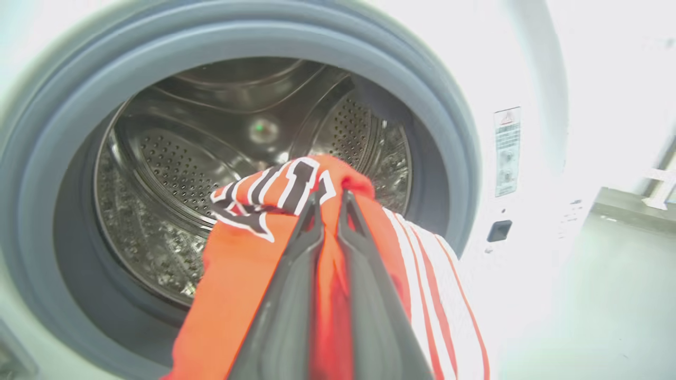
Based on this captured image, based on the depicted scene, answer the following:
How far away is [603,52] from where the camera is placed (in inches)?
6.24

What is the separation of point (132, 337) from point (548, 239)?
1.256 feet

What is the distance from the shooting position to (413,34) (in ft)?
0.473

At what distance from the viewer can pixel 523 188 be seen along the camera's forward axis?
8.86 inches

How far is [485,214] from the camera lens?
23.1cm

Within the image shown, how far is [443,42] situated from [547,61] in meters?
0.081

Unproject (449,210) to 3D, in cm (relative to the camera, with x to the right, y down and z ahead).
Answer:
(10.2, 2.4, 23.5)

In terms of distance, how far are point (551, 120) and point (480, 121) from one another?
6.5 cm

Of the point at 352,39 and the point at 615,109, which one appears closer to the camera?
the point at 352,39

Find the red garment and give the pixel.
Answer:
(237, 275)

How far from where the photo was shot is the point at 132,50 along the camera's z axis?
4.70 inches

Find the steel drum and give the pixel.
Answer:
(169, 169)

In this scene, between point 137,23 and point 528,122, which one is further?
point 528,122

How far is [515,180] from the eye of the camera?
219mm

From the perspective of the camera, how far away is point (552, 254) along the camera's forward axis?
0.823ft

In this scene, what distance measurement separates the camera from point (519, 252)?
264 millimetres

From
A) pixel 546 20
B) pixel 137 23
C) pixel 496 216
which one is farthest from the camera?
pixel 496 216

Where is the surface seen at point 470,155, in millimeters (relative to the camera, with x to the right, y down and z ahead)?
(102, -21, 196)

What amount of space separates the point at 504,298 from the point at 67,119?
1.300ft
